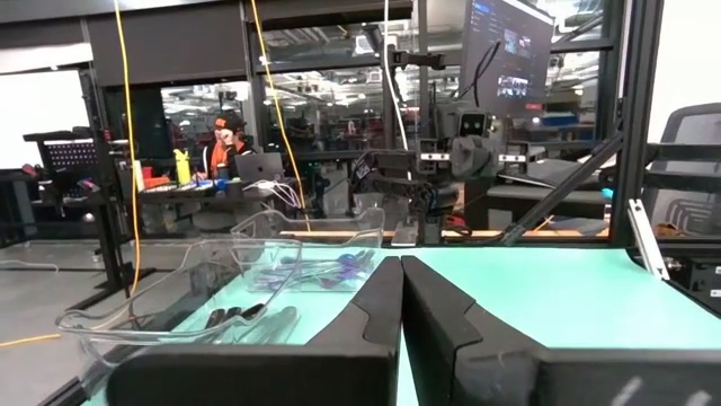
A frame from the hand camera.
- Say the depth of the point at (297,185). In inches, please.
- 98.9 in
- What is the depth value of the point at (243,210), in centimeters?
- 240.5 cm
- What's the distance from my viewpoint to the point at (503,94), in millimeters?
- 1204 mm
